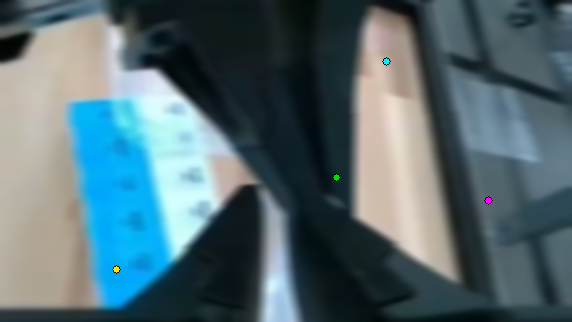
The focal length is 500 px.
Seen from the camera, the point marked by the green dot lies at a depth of 13.5cm.
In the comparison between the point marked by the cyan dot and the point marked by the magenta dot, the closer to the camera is the point marked by the cyan dot.
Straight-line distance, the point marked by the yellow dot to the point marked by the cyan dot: 37.4cm.
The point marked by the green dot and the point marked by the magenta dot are 177.2cm apart.
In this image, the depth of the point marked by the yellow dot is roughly 29.2cm.
